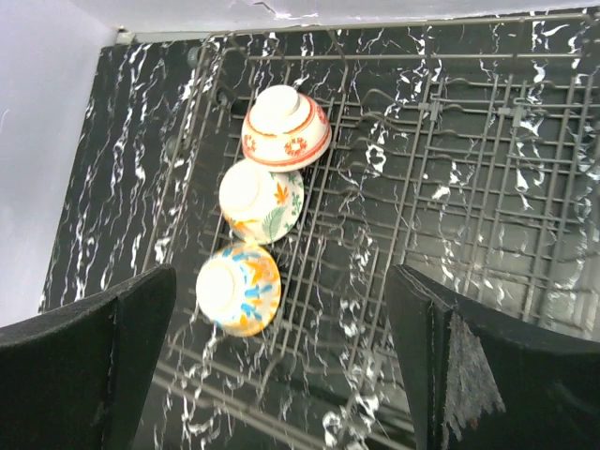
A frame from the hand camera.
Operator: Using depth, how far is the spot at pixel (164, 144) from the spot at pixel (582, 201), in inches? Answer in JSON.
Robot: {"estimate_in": 22.0}
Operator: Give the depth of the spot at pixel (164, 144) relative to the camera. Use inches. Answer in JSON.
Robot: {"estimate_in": 23.3}
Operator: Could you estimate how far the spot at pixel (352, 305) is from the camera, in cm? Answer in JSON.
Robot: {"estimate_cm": 43.4}
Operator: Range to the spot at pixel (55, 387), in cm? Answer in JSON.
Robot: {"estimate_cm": 7.3}
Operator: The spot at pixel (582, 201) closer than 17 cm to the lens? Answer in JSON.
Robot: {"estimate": false}
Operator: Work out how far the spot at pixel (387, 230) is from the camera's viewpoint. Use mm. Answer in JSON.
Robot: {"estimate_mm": 430}
